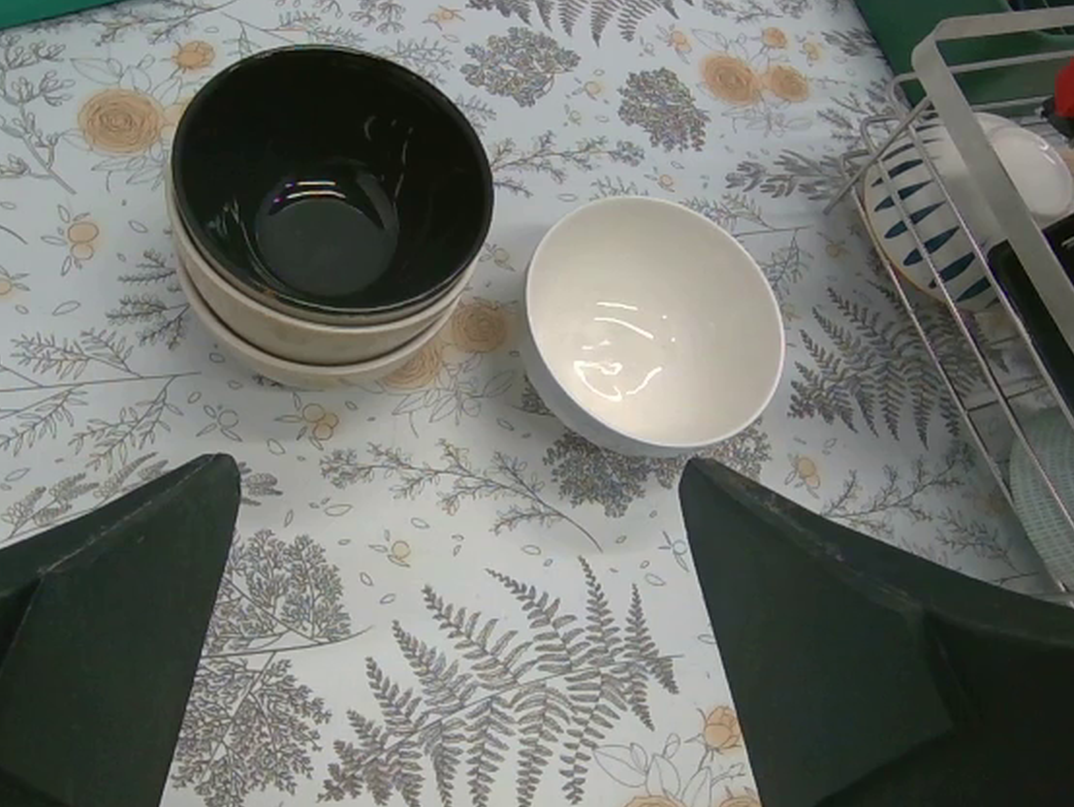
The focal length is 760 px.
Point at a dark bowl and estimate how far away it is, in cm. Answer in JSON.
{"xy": [332, 183], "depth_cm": 30.9}
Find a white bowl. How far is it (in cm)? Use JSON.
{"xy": [656, 346], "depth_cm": 36.1}
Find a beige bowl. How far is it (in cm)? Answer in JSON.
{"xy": [307, 342], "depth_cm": 26.3}
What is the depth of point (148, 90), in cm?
38.3
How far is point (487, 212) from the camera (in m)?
0.277
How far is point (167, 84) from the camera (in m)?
0.386
